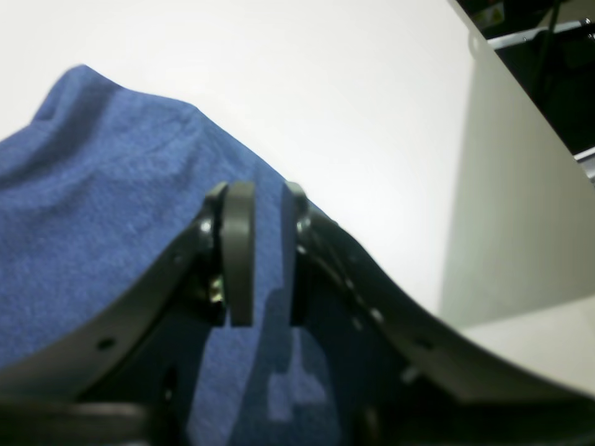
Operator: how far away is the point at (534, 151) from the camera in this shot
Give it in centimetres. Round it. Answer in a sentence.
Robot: Relative to the camera, the point at (534, 151) sits at a depth of 27 cm.
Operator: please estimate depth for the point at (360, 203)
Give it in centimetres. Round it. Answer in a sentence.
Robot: The point at (360, 203) lies at roughly 24 cm from the camera.
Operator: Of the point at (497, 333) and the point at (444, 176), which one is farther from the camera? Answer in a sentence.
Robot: Between the point at (497, 333) and the point at (444, 176), the one that lies farther from the camera is the point at (444, 176).
